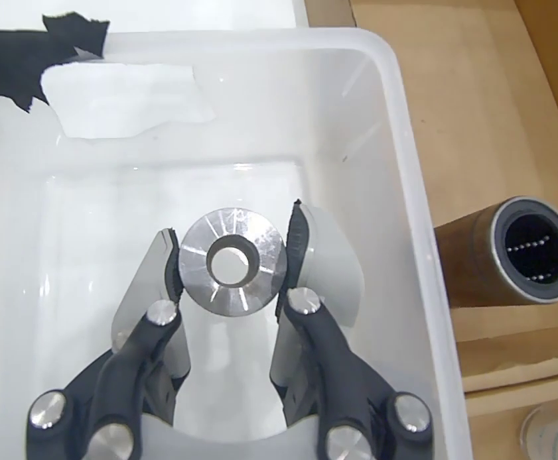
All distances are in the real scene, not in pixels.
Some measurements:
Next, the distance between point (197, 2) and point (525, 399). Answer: Roughly 32 cm
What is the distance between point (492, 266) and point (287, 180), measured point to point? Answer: Roughly 12 cm
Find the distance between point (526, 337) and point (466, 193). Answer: Roughly 10 cm
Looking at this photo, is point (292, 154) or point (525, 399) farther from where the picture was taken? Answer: Point (292, 154)
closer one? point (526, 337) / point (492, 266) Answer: Point (492, 266)
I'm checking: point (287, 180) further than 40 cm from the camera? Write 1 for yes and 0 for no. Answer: 0
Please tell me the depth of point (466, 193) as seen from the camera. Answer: Roughly 24 cm
